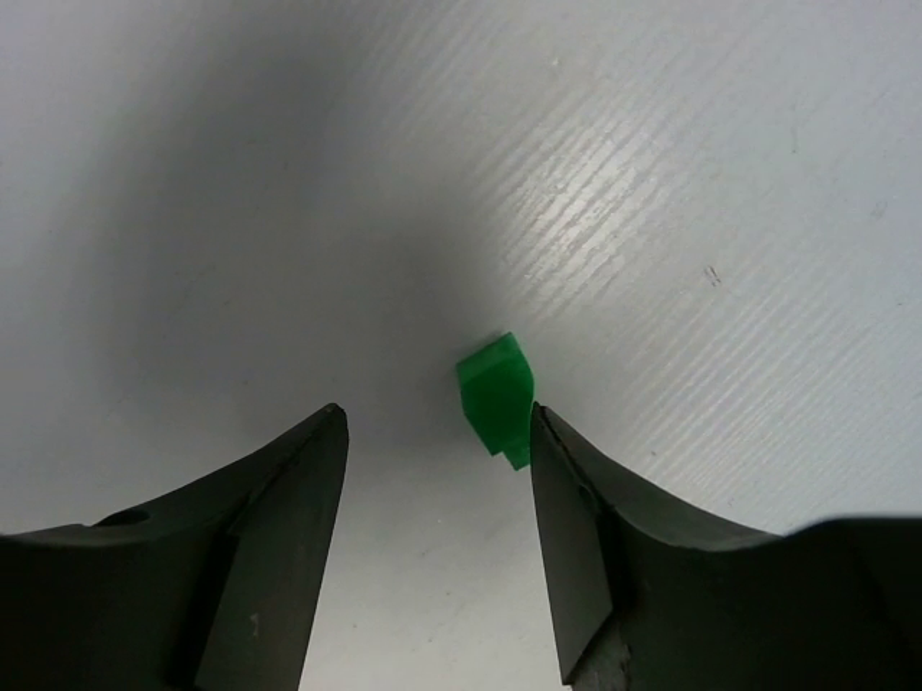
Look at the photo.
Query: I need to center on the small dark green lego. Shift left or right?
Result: right
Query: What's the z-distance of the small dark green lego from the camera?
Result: about 15 cm
